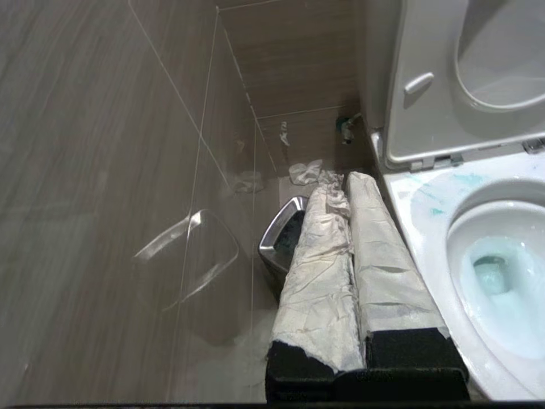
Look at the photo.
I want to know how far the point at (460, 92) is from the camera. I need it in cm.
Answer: Roughly 52.0 cm from the viewpoint.
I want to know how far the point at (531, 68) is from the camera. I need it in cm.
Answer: About 50.9 cm.
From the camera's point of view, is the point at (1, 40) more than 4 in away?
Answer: yep
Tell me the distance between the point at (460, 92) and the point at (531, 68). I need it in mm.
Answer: ~114 mm
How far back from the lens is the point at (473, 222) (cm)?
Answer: Close to 67.8 cm.
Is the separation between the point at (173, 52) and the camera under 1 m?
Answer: yep
